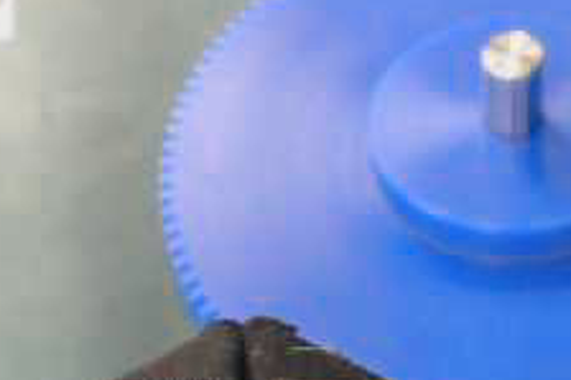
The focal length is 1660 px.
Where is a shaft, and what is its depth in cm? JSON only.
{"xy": [513, 82], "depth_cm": 30.3}
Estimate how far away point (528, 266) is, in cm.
30.8
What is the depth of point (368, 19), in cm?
35.2
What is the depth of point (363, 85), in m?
0.340
